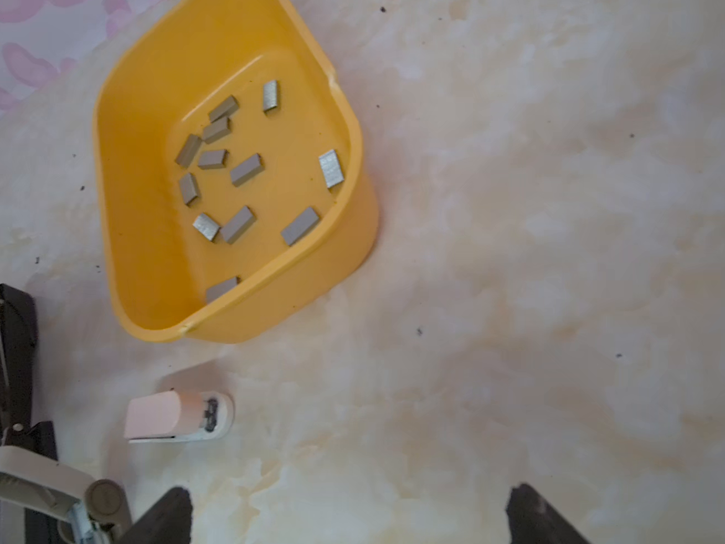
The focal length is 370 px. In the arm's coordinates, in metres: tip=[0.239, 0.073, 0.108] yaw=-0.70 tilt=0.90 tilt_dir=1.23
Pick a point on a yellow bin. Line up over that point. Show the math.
Yellow bin: at (232, 40)
Spot straight below the gripper: (427, 474)
Offset right in the image: about -0.125 m
Offset up in the image: about 0.300 m
Image right, in the arm's axes = (cos(yaw), sin(yaw)) = (cos(-0.70), sin(-0.70)) = (0.765, -0.644)
Image up, in the arm's axes = (-sin(yaw), cos(yaw)) = (0.644, 0.765)
Move = offset right * image right + offset up * image up = -0.125 * (0.765, -0.644) + 0.300 * (0.644, 0.765) = (0.098, 0.310) m
New position = tip + move = (0.239, 0.073) + (0.098, 0.310) = (0.337, 0.383) m
Length of the move = sqrt(0.098^2 + 0.310^2) = 0.325 m
Lined up already (within 0.02 m)? 0.325 >= 0.02, so no
